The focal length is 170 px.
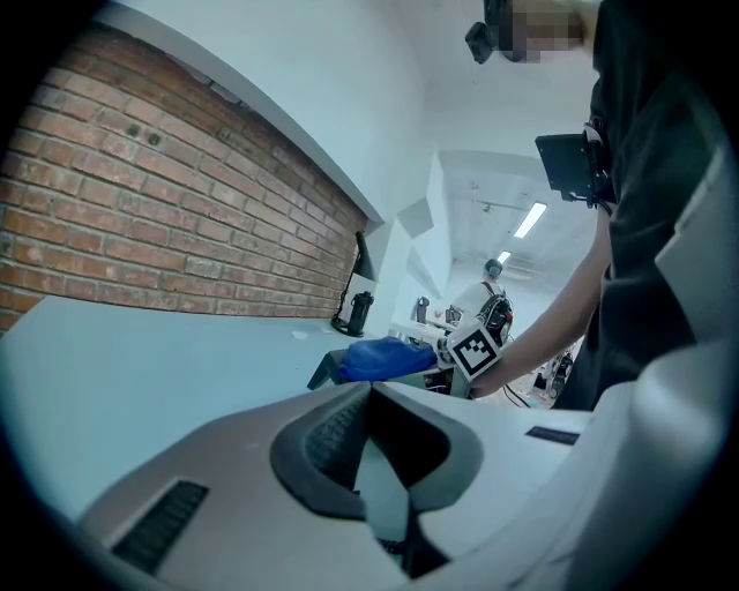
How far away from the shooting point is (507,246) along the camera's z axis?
12.775 feet

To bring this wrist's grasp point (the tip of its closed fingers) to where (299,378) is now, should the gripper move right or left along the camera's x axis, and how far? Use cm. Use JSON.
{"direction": "left", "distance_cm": 16.1}

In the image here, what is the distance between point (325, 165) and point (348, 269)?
0.591 metres

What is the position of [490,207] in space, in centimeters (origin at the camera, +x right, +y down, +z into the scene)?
(232.8, -169.2, 276.8)

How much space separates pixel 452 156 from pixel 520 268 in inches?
203.89

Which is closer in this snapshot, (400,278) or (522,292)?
(400,278)

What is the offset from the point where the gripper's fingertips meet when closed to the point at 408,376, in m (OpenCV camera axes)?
(0.053, 0.077, 0.146)

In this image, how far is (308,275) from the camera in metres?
0.805

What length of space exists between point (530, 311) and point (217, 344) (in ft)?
21.130

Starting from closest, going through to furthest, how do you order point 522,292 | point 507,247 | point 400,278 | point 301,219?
1. point 301,219
2. point 400,278
3. point 507,247
4. point 522,292

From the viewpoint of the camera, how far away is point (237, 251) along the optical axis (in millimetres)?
495

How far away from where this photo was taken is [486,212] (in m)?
2.982

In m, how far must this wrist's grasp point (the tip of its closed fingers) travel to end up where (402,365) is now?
0.169

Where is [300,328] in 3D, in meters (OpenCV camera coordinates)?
(-0.277, 0.137, 0.670)

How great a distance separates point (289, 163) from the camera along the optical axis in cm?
54.8

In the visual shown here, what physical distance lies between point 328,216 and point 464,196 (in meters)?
3.125

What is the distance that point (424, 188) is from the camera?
3.218 ft

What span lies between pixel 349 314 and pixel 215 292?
1.876 ft

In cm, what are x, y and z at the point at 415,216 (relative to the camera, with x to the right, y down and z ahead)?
(31.1, -53.5, 111.2)

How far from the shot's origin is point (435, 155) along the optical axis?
102.2 cm

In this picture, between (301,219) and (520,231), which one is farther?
(520,231)

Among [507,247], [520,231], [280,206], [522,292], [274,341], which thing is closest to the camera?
[274,341]

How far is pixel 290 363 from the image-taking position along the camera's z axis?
39.1 centimetres

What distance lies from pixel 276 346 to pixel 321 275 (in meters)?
0.499

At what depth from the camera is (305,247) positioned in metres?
0.748

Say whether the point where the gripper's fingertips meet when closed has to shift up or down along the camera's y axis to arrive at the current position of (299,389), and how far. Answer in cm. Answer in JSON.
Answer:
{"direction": "down", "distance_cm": 13.5}

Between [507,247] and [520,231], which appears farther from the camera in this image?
[507,247]
